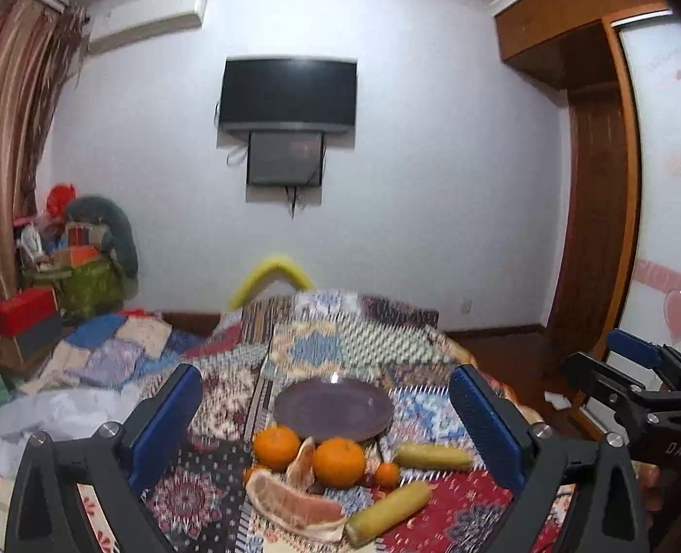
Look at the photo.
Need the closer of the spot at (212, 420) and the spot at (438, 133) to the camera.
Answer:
Comparing the spot at (212, 420) and the spot at (438, 133), the smaller distance from the camera belongs to the spot at (212, 420).
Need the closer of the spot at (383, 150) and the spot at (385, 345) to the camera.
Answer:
Comparing the spot at (383, 150) and the spot at (385, 345), the smaller distance from the camera belongs to the spot at (385, 345).
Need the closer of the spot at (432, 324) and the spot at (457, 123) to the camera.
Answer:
Comparing the spot at (432, 324) and the spot at (457, 123), the smaller distance from the camera belongs to the spot at (432, 324).
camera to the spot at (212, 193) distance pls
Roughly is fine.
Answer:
The spot at (212, 193) has a depth from the camera of 1.5 m.
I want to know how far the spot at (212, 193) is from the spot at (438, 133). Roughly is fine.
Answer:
Measured in 3D, the distance from the spot at (212, 193) to the spot at (438, 133) is 1.4 m.
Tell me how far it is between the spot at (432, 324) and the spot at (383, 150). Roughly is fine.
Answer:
The distance from the spot at (432, 324) to the spot at (383, 150) is 1.1 m.
